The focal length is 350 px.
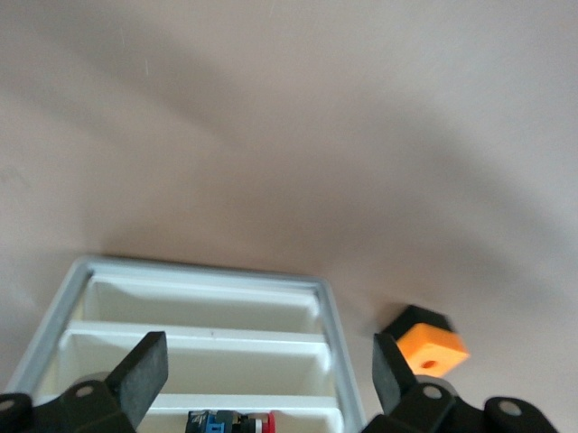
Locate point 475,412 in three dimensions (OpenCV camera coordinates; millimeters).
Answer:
(55, 57, 103)

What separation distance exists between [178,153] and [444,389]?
290 mm

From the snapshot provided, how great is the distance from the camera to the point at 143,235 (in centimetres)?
37.9

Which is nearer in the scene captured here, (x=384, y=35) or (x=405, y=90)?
(x=384, y=35)

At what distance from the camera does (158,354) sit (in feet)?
0.466

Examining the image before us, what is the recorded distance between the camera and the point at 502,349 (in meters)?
0.578

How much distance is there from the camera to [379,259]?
1.409 feet

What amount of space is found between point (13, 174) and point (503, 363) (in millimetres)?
752

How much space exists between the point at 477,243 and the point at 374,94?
0.239m

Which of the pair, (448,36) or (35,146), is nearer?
(448,36)

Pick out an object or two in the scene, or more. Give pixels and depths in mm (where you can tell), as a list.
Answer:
- drawer (200,356): 358 mm
- red button (270,425)

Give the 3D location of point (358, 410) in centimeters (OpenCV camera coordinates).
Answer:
(5.9, 17.1, 31.1)

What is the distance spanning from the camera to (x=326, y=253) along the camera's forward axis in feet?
1.365

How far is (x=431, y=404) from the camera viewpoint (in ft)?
0.326

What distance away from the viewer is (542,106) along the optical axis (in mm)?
324

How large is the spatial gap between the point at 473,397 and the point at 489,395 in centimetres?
2.9

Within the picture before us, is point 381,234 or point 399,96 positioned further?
point 381,234

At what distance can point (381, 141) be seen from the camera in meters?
0.333
